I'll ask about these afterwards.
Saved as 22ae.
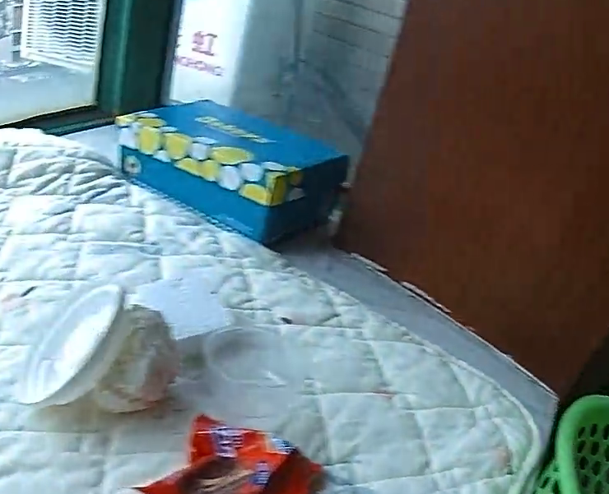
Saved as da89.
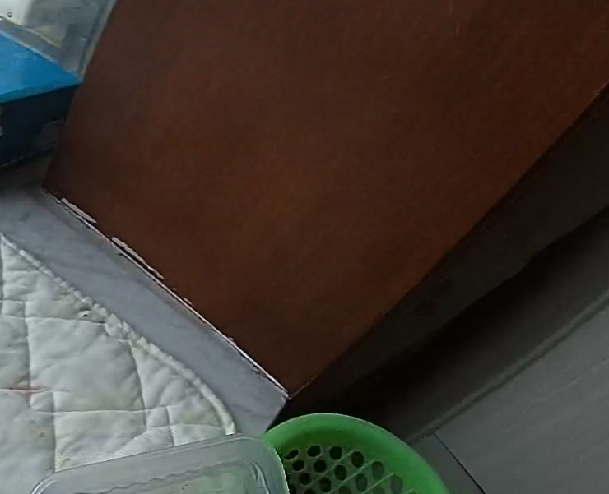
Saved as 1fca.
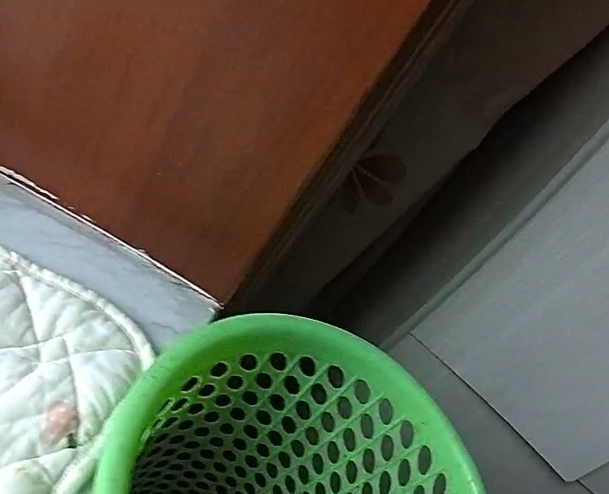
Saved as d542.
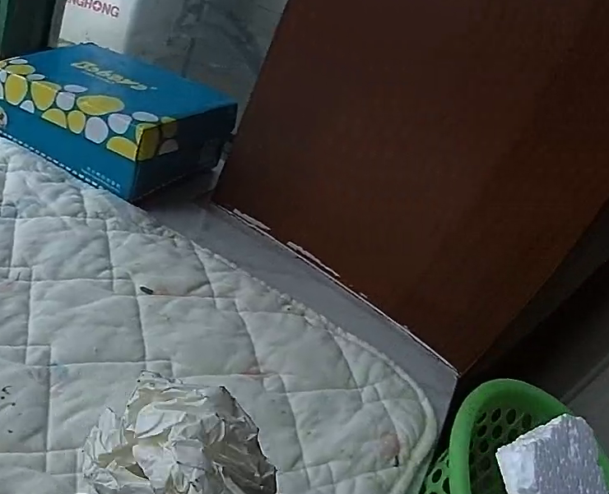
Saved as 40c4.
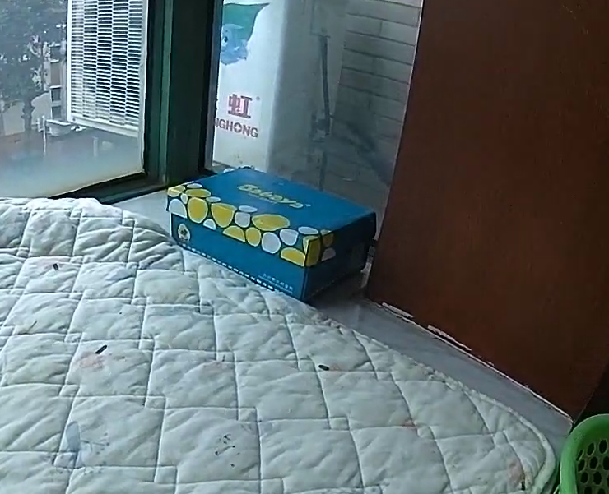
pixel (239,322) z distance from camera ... 520 millimeters
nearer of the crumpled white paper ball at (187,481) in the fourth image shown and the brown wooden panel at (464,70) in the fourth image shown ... the crumpled white paper ball
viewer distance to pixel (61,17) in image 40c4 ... 665 millimeters
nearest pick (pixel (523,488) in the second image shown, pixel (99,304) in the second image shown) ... pixel (99,304) in the second image shown
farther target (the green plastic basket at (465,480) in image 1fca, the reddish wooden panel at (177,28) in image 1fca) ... the green plastic basket
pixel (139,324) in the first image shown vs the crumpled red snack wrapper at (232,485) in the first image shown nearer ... the crumpled red snack wrapper at (232,485) in the first image shown
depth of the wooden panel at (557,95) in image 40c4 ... 439 millimeters
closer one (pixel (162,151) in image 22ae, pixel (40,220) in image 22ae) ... pixel (40,220) in image 22ae
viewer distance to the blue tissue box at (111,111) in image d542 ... 415 millimeters
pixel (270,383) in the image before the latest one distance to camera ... 343 millimeters
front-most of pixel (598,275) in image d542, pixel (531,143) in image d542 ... pixel (531,143) in image d542
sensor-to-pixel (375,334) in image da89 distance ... 390 millimeters
